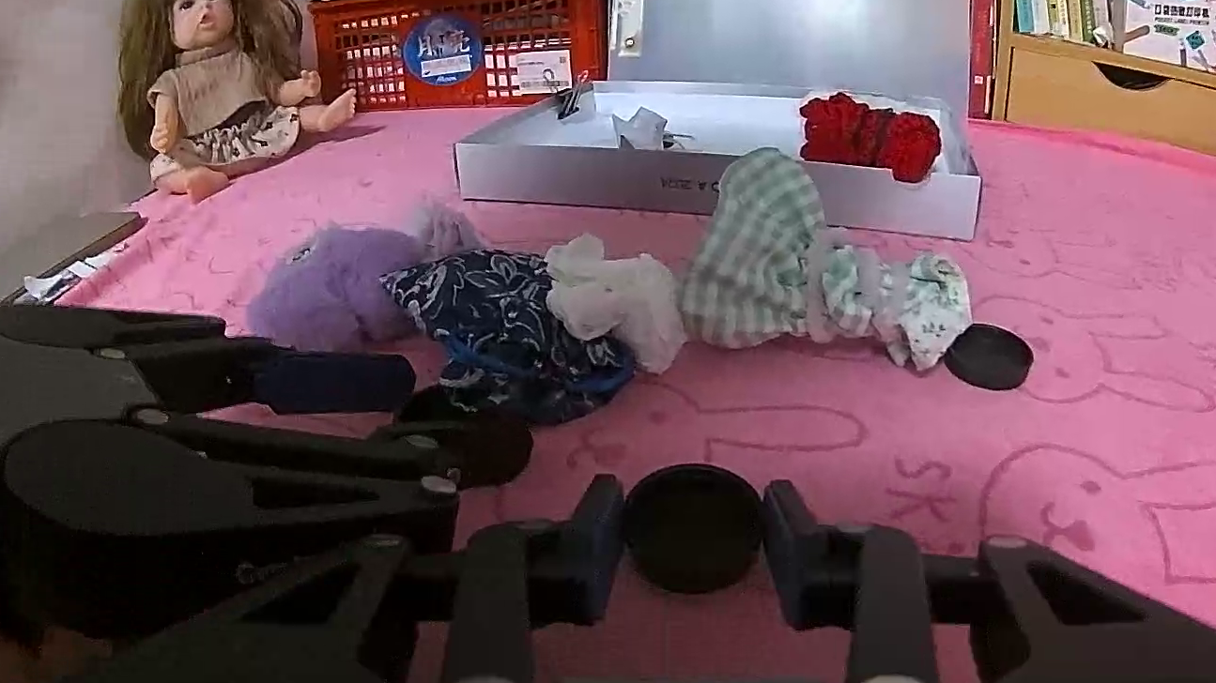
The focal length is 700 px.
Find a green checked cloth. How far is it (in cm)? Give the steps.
Position in the image: (770, 273)
Endpoints: (706, 233), (965, 328)
Size in the image = sqrt((965 - 706)^2 + (328 - 233)^2) = 276 px
Physical size ≈ 8.9 cm
Distance from the camera = focal length * physical size / size in the image = 700 * 8.9 / 276 = 22.6 cm
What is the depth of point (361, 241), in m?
0.260
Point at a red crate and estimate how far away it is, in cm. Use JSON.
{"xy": [556, 10], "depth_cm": 61.8}
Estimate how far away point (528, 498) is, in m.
0.187
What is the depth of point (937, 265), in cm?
22.6
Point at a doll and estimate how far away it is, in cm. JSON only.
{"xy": [217, 95], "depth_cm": 50.0}
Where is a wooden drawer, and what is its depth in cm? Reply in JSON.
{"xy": [1056, 86], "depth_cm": 53.4}
